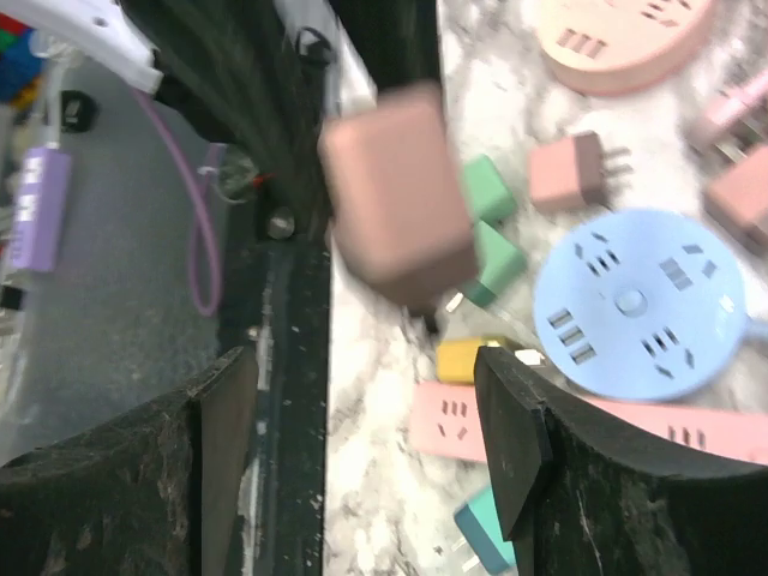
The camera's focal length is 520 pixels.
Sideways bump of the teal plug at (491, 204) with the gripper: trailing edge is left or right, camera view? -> Left
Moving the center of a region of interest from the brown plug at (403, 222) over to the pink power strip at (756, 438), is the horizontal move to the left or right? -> Right
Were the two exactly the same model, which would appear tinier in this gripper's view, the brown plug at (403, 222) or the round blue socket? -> The round blue socket
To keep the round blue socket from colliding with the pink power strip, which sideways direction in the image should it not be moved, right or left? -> Right
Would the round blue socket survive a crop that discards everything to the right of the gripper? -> No
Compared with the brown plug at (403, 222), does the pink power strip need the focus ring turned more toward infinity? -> Yes
